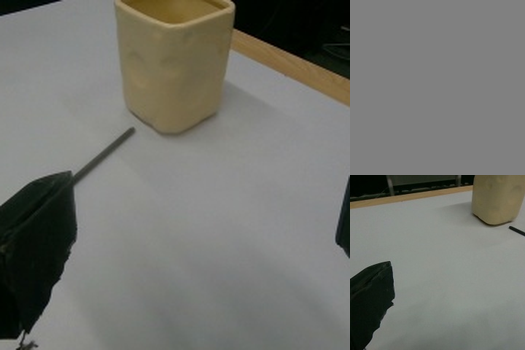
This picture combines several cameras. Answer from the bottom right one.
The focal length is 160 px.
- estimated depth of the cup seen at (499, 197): 26.7 cm
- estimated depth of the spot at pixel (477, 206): 31.7 cm
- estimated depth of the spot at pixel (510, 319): 17.0 cm
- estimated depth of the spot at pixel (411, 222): 33.1 cm
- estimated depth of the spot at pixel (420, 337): 16.2 cm
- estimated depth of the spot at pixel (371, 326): 7.1 cm
